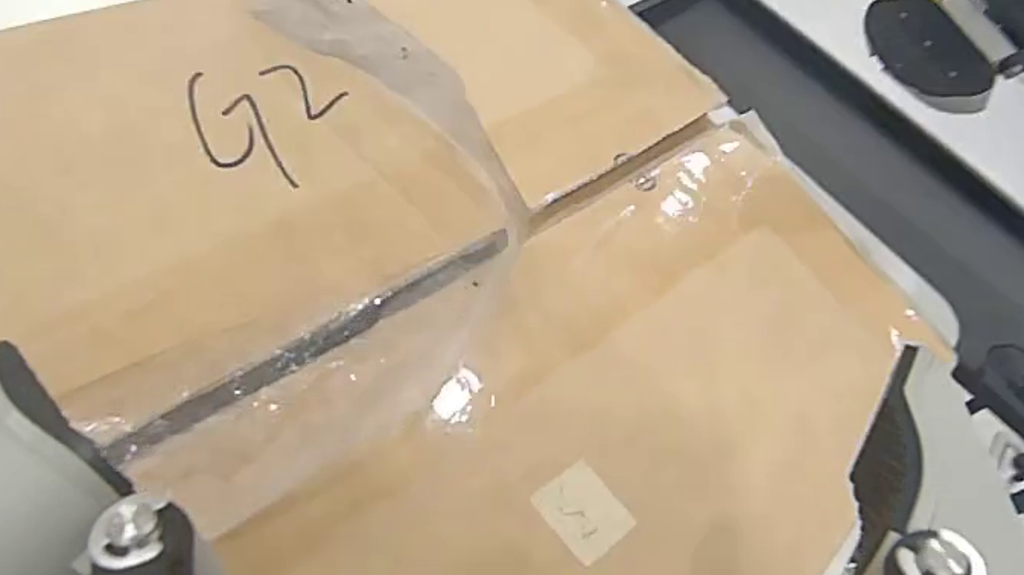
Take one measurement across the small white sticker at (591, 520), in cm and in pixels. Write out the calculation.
Real size ≈ 2.1 cm
Edges: (553, 477), (613, 546)
Size in the image = √((613 − 553)² + (546 − 477)²) = 91 px
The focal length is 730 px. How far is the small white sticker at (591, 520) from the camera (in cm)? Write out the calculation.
Depth = focal length × real size / size in the image = 730 × 2.1 / 91 = 16.8 cm
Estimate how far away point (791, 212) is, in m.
0.257
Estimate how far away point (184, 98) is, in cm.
18.9
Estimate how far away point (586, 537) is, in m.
0.165
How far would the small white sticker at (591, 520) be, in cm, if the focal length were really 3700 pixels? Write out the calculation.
Depth = focal length × real size / size in the image = 3700 × 2.1 / 91 = 85.4 cm
